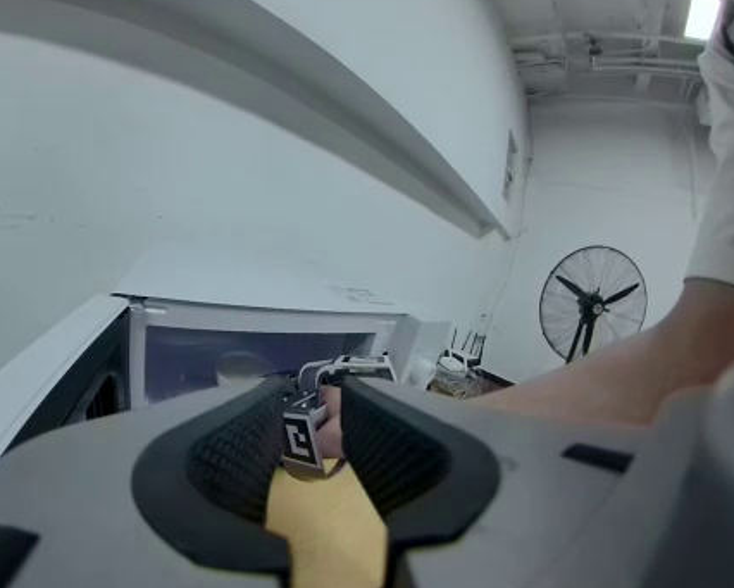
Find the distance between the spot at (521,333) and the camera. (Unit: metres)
2.598 metres
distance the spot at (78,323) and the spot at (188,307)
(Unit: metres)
0.103 metres
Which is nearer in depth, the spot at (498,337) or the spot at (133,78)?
the spot at (133,78)
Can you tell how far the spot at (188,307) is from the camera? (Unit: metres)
0.208 metres
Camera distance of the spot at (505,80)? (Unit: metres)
1.646 metres
